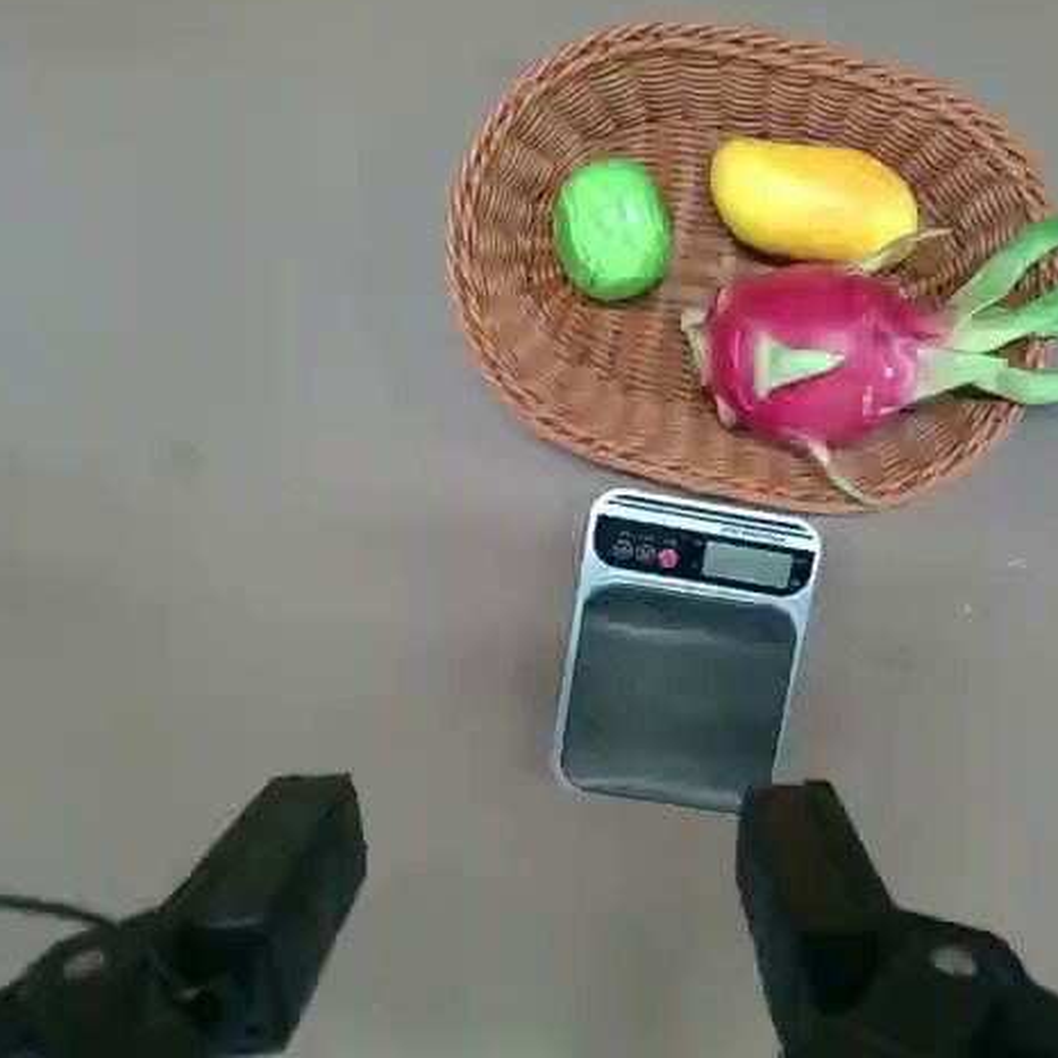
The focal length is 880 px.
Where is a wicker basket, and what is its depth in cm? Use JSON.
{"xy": [541, 355], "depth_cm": 54.2}
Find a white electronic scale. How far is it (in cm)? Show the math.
Pixel: (684, 652)
Edge pixels: (571, 634), (798, 670)
Size in the image = √((798 - 571)² + (670 - 634)²) = 230 px
Real size ≈ 14.6 cm
Distance = focal length × real size / size in the image = 880 × 14.6 / 230 = 55.9 cm
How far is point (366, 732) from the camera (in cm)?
60.9
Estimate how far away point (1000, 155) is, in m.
0.47
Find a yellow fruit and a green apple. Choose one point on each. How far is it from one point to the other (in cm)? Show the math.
Yellow fruit: at (809, 198), depth ≈ 47.8 cm
Green apple: at (611, 225), depth ≈ 47.3 cm
Offset in the image plane ≈ 10.9 cm
Depth offset = 47.8 - 47.3 = 0.5 cm
Straight-line distance = √(offset in the image plane² + depth offset²) = √(10.9² + 0.5²) = 10.9 cm
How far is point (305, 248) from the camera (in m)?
0.56
